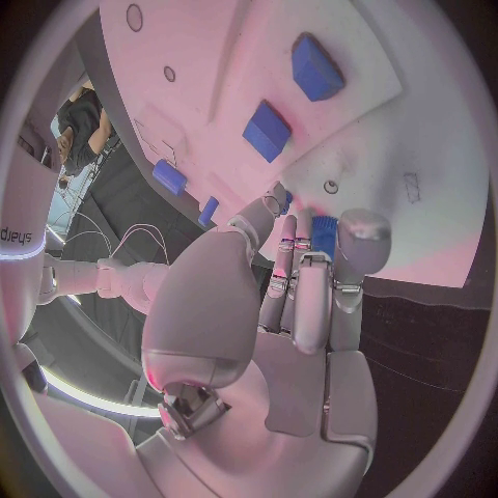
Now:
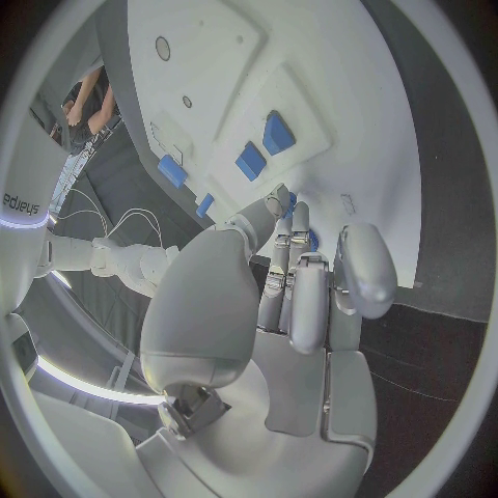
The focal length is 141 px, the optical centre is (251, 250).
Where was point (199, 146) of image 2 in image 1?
[193, 135]
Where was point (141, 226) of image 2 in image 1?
[149, 241]
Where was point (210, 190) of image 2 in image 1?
[213, 192]
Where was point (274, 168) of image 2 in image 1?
[304, 139]
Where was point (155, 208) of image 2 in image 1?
[162, 221]
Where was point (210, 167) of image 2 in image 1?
[209, 162]
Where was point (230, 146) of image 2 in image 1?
[233, 121]
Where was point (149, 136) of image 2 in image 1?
[141, 142]
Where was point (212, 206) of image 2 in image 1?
[217, 211]
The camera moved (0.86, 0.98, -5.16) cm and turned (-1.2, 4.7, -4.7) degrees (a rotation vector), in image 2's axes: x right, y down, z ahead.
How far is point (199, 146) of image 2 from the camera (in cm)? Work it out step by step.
Match in image 1: (193, 135)
Lens distortion: too large to triangulate
Depth by eye ≈ 16.8 cm
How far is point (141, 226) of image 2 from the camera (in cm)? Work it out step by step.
Match in image 1: (149, 241)
Lens distortion: too large to triangulate
Depth by eye ≈ 100.5 cm
